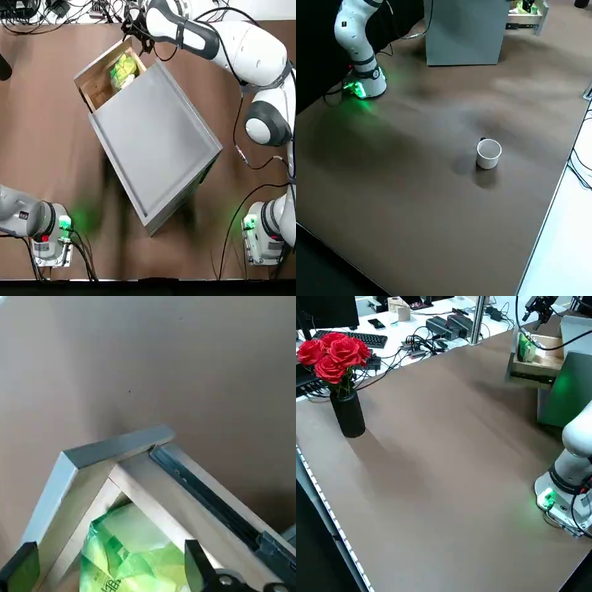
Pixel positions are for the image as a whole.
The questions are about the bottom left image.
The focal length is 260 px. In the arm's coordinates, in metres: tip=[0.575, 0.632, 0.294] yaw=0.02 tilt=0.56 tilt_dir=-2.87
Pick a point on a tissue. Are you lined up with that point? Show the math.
Tissue: at (127, 558)
Going straight down, the gripper lands at: (148, 513)
Error right in the image ≈ -0.004 m
Error up in the image ≈ -0.026 m
Image right, in the arm's axes = (cos(yaw), sin(yaw)) = (cos(0.02), sin(0.02)) = (1.000, 0.020)
Image up, in the arm's axes = (-sin(yaw), cos(yaw)) = (-0.020, 1.000)
Move = error right × image right + error up × image up = -0.004 × (1.000, 0.020) + (-0.026) × (-0.020, 1.000) = (-0.003, -0.026) m
New position = tip + move = (0.575, 0.632) + (-0.003, -0.026) = (0.572, 0.606) m
Length of the move = √((-0.003)² + (-0.026)²) = 0.026 m
Lined up (within 0.02 m)? 0.026 ≥ 0.02, so no
